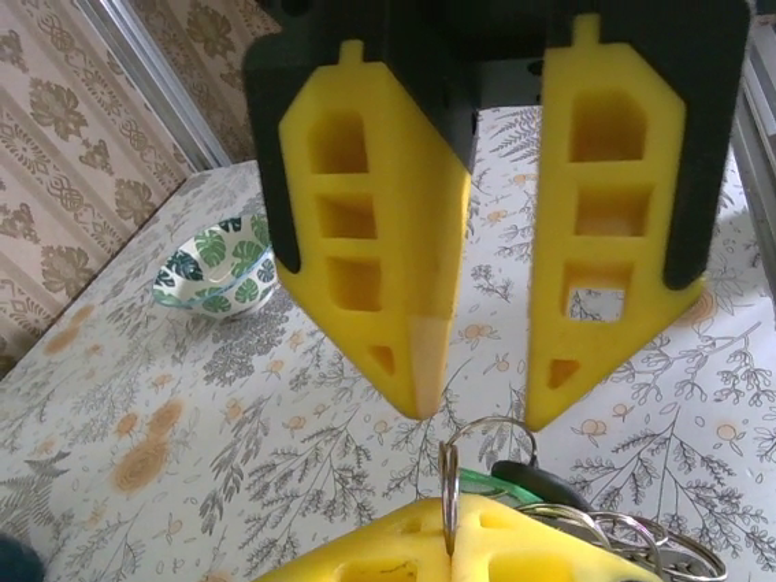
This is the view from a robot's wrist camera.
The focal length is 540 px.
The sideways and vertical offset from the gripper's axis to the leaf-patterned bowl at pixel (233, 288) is 0.175 m to the left and 0.088 m down.
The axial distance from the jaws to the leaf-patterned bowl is 0.338 m.
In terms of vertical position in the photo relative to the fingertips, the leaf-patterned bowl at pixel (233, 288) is further up.
